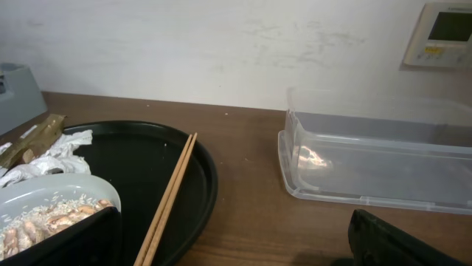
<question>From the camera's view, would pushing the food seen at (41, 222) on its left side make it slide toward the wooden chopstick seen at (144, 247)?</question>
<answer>yes</answer>
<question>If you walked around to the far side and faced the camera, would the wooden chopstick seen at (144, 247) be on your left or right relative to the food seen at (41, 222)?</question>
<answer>left</answer>
